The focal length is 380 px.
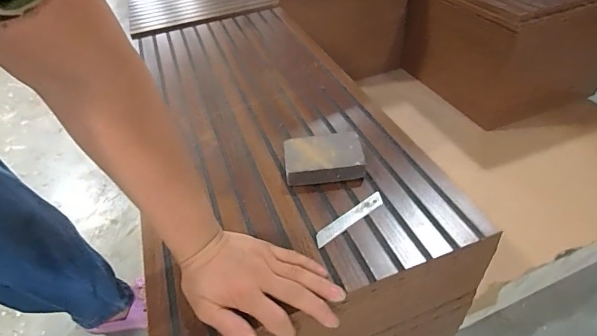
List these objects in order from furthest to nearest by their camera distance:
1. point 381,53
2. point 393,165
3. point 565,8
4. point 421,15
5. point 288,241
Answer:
point 381,53 > point 421,15 > point 565,8 > point 393,165 > point 288,241

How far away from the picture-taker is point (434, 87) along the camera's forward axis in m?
1.14

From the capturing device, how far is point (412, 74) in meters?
1.18

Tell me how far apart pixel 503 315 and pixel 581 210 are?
0.871 ft

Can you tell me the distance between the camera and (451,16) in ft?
3.14

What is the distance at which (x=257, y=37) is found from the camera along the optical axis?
0.84 m

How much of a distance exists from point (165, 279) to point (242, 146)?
0.22 m

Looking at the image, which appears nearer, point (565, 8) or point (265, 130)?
point (265, 130)

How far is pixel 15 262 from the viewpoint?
1.694 ft

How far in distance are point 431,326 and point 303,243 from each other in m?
0.25

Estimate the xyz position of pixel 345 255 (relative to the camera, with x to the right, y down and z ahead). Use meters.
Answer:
(0.050, 0.093, 0.401)

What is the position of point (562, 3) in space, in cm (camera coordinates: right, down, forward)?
(57.2, -35.5, 82.0)

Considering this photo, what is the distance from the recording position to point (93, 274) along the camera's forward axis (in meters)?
0.62

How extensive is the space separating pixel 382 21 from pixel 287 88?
57.2 centimetres

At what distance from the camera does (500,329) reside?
75.0 cm

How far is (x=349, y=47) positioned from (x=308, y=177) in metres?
0.83

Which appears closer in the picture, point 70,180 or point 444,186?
point 444,186

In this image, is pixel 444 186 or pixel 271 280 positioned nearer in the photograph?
pixel 271 280

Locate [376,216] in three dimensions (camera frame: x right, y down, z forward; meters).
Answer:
(0.090, 0.056, 0.437)

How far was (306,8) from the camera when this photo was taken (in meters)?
1.11

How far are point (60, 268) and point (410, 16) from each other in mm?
988

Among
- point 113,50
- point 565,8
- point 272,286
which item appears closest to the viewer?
point 113,50

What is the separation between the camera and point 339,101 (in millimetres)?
617
